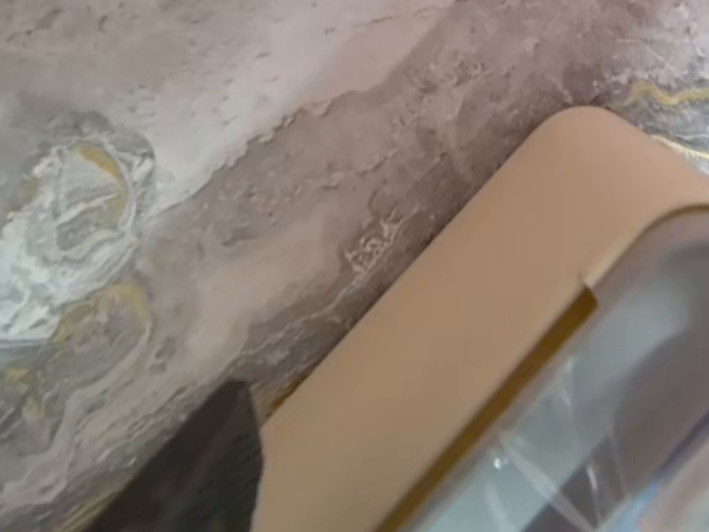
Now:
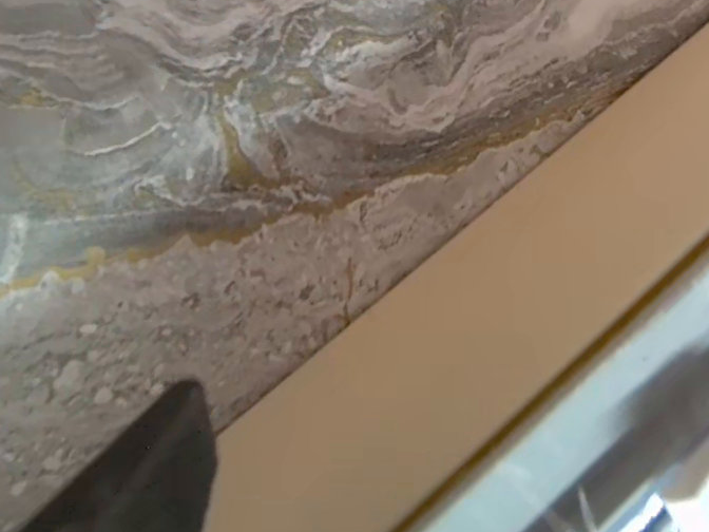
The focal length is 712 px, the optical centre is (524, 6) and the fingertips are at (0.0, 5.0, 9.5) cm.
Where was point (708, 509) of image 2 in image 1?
out of view
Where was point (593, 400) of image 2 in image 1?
out of view
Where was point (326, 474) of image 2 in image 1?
out of view
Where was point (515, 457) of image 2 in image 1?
out of view
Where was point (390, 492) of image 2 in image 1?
out of view
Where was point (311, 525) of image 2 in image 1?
out of view
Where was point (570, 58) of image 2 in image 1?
[201, 382]
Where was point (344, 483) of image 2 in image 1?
out of view
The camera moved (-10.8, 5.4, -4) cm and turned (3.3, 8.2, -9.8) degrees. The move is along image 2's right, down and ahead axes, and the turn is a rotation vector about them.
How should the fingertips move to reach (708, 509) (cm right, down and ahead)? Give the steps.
Same point in image 1: out of view, so can't triangulate
Depth by eye ≈ 11.2 cm
Right of the camera ≈ 2.9 cm
Down from the camera ≈ 7.4 cm
Offset = (right, down, depth) - fingertips = (2.9, 7.4, 11.2) - (0.0, 5.0, 9.5) = (2.9, 2.4, 1.7) cm
Would closing now pinch that exact spot? no
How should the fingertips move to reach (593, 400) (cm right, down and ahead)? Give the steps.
Same point in image 1: out of view, so can't triangulate
Depth by eye ≈ 10.7 cm
Right of the camera ≈ 1.1 cm
Down from the camera ≈ 5.6 cm
Offset = (right, down, depth) - fingertips = (1.1, 5.6, 10.7) - (0.0, 5.0, 9.5) = (1.1, 0.6, 1.2) cm
Would closing now pinch that exact spot? maybe
